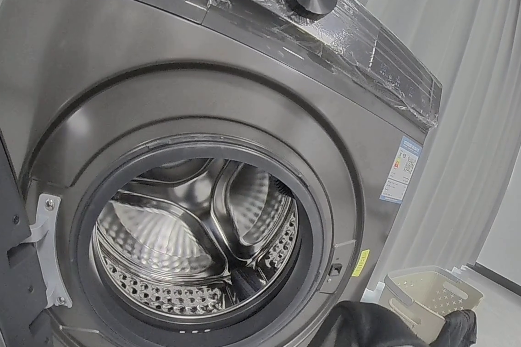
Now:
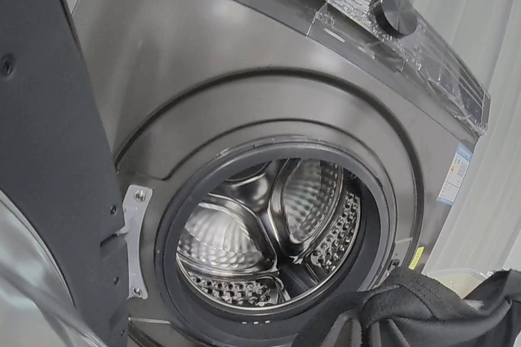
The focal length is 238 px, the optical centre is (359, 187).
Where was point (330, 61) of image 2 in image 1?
[233, 51]
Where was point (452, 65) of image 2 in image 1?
[389, 50]
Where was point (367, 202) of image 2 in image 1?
[298, 202]
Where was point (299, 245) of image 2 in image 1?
[250, 247]
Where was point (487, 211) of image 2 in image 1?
[456, 206]
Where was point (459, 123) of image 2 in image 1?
[401, 114]
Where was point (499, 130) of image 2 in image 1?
[467, 123]
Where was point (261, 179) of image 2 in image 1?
[202, 179]
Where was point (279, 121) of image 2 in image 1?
[181, 118]
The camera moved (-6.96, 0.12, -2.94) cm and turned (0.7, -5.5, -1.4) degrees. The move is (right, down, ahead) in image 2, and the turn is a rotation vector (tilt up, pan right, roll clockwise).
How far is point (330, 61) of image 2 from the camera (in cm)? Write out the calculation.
Match in image 1: (233, 51)
Lens distortion: too large to triangulate
Estimated depth: about 23.7 cm
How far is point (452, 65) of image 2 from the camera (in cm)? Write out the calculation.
Match in image 1: (389, 50)
Lens distortion: too large to triangulate
Estimated depth: about 34.6 cm
